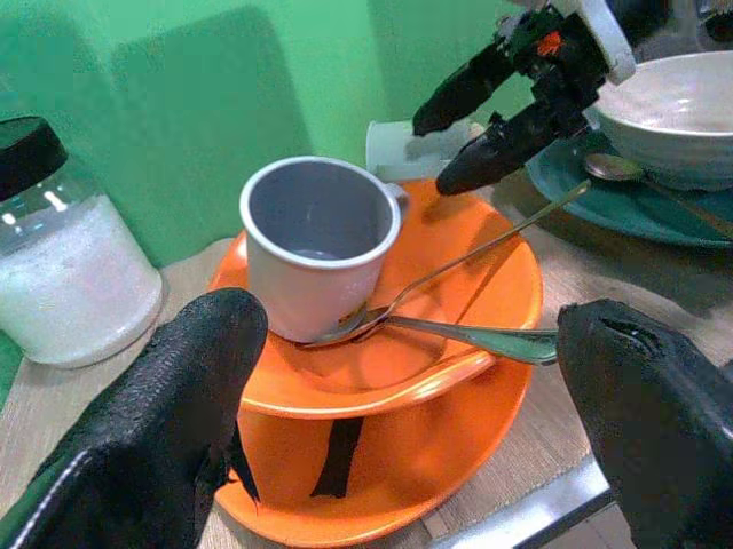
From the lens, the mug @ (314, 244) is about 29.3 centimetres away.
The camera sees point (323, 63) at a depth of 38.0 centimetres.
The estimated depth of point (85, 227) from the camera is 30.6 centimetres.
